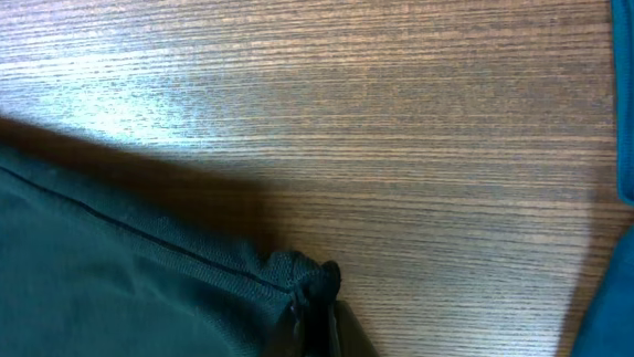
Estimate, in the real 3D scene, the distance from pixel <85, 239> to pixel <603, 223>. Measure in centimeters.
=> 25.3 centimetres.
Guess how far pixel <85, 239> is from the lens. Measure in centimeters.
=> 19.2 centimetres.
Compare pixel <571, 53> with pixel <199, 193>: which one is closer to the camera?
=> Pixel <571, 53>.
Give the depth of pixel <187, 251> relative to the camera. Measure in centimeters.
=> 16.9 centimetres.
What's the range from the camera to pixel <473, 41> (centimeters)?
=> 15.3 centimetres.
